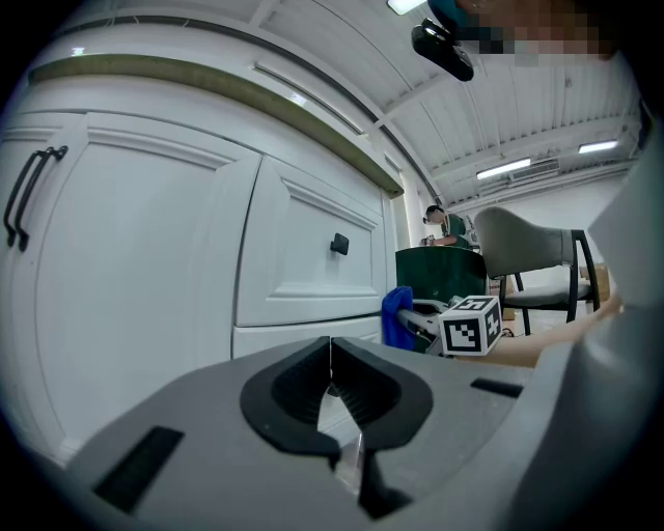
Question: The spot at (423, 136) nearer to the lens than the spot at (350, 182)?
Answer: No

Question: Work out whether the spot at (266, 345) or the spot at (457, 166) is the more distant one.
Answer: The spot at (457, 166) is deeper.

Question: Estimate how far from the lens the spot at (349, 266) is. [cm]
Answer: Looks like 27.9 cm.

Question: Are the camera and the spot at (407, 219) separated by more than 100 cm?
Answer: Yes

